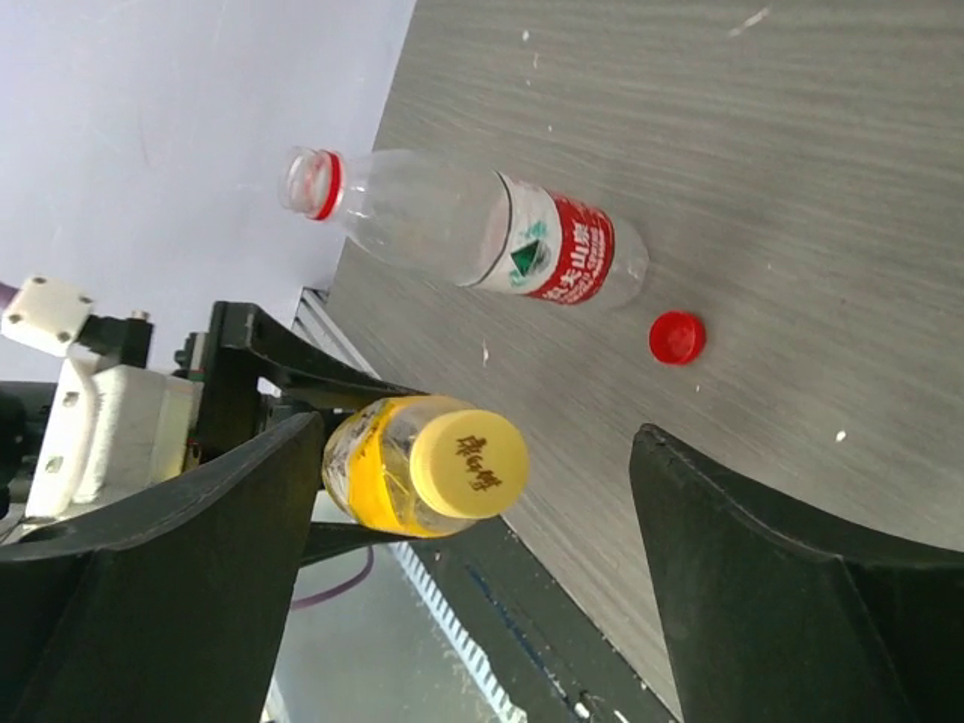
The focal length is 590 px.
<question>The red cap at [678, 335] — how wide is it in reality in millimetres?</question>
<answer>33 millimetres.</answer>
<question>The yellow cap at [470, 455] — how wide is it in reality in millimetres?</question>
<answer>34 millimetres.</answer>
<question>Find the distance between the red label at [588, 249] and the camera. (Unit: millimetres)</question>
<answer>331 millimetres.</answer>
